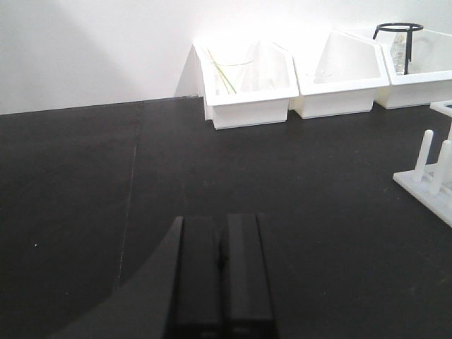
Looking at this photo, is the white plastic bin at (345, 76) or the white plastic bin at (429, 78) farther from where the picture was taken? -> The white plastic bin at (345, 76)
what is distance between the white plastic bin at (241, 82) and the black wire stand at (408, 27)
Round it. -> 34 centimeters
